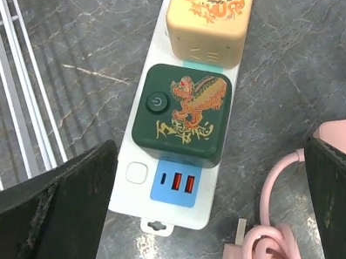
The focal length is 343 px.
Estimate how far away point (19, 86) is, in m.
0.313
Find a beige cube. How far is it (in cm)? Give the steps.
Position in the image: (211, 5)
Endpoints: (168, 5), (248, 21)
Size in the image = sqrt((248 - 168)^2 + (21 - 5)^2) = 82 px
Actual size: about 5.6 cm
Depth = focal length * actual size / size in the image = 343 * 5.6 / 82 = 23.4 cm
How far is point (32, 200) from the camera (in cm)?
8.4
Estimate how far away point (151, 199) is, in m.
0.254
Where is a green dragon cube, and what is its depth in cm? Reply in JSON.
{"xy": [183, 114], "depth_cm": 21.3}
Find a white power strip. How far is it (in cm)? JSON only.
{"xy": [133, 184], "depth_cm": 25.7}
